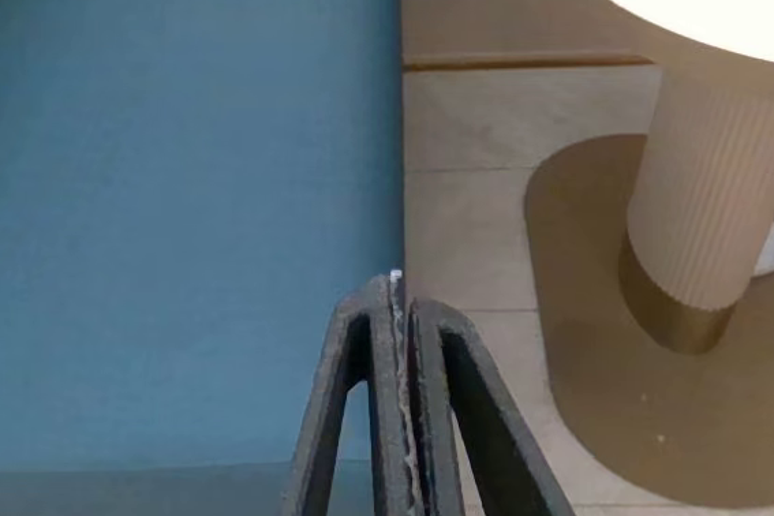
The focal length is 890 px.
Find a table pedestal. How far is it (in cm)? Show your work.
Position in the image: (696, 369)
Edges: (660, 97), (718, 505)
Size in pixels = √((718 - 660)² + (505 - 97)²) = 412 px
Real size ≈ 48.1 cm
Depth = focal length · real size / size in pixels = 890 · 48.1 / 412 = 103.9 cm
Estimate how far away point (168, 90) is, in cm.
89.9
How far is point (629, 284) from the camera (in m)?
1.196
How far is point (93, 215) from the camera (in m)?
0.787
